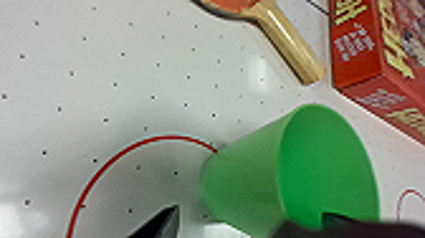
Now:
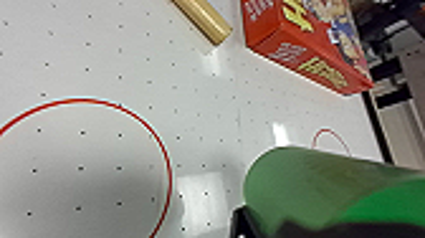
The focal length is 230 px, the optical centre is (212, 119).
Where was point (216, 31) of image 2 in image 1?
[309, 72]
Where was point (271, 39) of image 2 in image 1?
[367, 84]
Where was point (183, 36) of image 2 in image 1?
[273, 73]
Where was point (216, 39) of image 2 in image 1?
[307, 79]
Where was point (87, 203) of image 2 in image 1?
out of view
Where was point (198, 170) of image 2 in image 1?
hidden
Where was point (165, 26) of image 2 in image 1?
[258, 62]
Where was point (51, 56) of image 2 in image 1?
[157, 89]
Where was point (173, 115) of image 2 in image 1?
hidden
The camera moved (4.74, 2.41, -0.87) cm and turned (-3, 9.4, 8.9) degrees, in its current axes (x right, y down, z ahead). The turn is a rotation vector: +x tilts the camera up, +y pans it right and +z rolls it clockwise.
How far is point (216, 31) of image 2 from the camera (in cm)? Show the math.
Same point in image 1: (309, 72)
Lens distortion: small
Without the rotation = (309, 72) rotated by (3, -9.4, -8.9) degrees = (259, 51)
Disparity in x = 259 - 216 = 43 px
Pixels from centre = 259 - 212 = 47 px
Depth = (focal length * move right - pixels from centre * move ahead) / disparity = (230 * 4.74 - 47 * (-0.87)) / 43 = (1090.2 - (-40.89)) / 43 = 1131.09 / 43 = 26.3 cm
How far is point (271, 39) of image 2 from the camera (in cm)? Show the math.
Same point in image 1: (367, 84)
Lens distortion: small
Without the rotation = (367, 84) rotated by (3, -9.4, -8.9) degrees = (311, 56)
Disparity in x = 311 - 271 = 40 px
Pixels from centre = 311 - 212 = 99 px
Depth = (focal length * move right - pixels from centre * move ahead) / disparity = (230 * 4.74 - 99 * (-0.87)) / 40 = (1090.2 - (-86.13)) / 40 = 1176.33 / 40 = 29.4 cm
